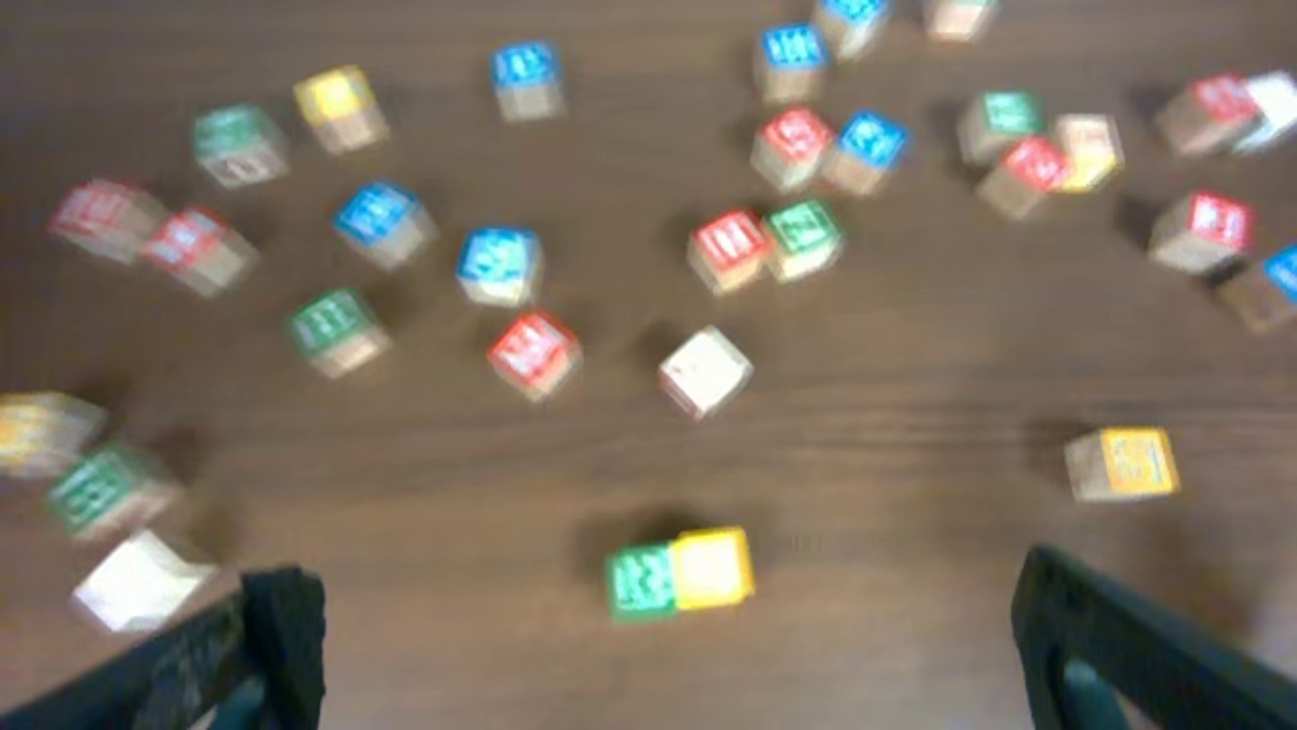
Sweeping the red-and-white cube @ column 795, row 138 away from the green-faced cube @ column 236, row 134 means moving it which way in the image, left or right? right
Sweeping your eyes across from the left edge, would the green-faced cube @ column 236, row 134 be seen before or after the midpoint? before
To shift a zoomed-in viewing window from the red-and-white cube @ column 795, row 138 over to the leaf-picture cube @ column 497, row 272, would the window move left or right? left
